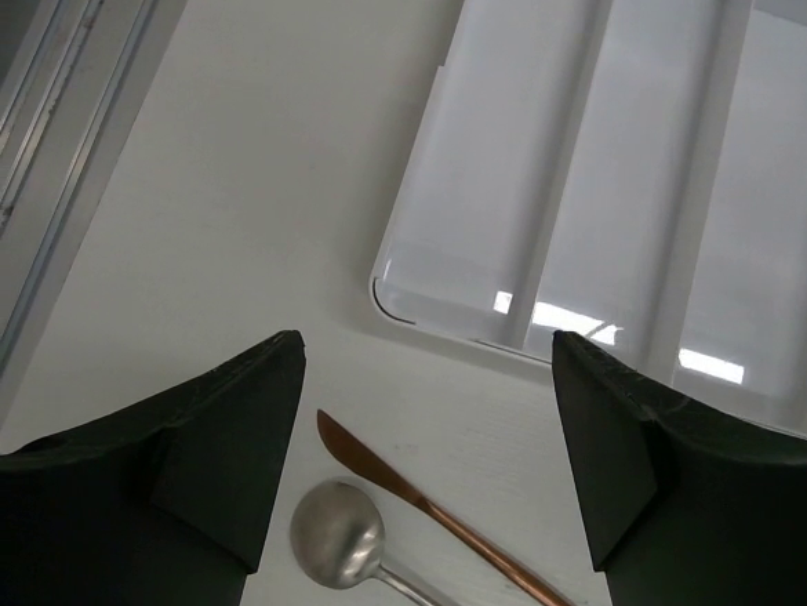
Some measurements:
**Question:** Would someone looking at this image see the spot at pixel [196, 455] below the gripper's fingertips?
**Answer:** Yep.

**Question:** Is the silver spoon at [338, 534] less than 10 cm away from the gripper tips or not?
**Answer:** Nope.

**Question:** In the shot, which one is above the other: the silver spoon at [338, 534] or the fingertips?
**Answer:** The fingertips.

